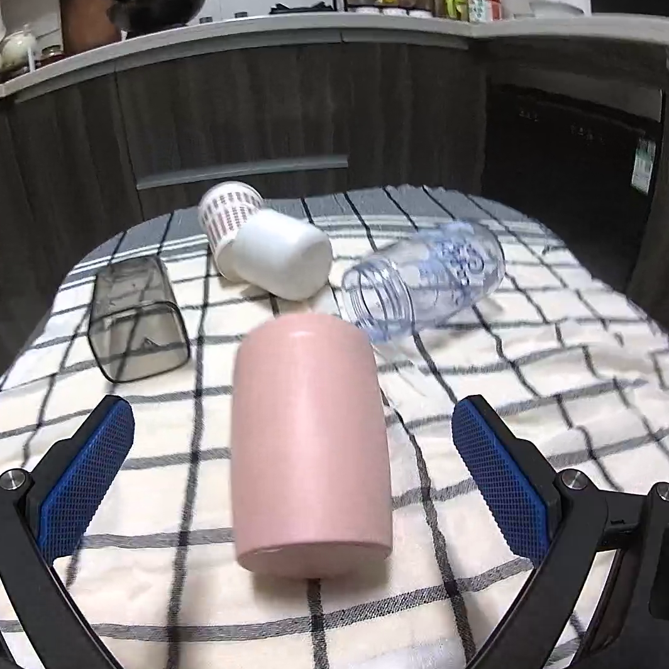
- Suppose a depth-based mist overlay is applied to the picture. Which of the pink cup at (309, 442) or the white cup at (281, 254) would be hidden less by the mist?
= the pink cup
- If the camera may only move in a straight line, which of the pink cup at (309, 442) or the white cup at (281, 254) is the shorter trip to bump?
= the pink cup
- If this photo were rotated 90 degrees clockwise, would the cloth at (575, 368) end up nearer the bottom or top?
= bottom
